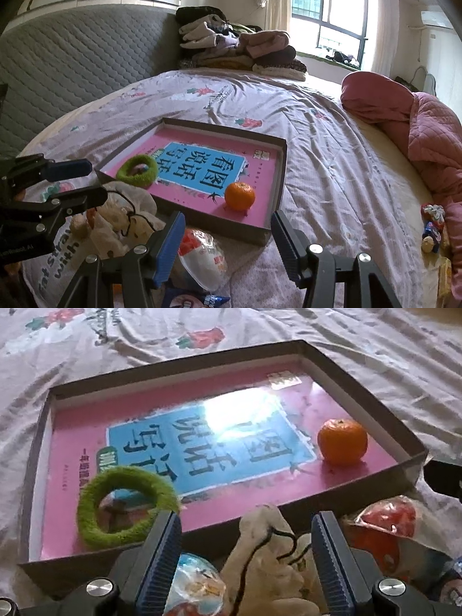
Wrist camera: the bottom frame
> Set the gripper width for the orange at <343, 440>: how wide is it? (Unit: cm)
4.2 centimetres.
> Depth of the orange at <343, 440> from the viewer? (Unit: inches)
10.5 inches.
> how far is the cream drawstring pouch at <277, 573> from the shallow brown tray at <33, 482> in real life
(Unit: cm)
21.2 centimetres.
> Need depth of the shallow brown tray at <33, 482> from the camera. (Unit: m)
0.240 metres.
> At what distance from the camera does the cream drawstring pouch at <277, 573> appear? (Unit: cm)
13.3 centimetres.
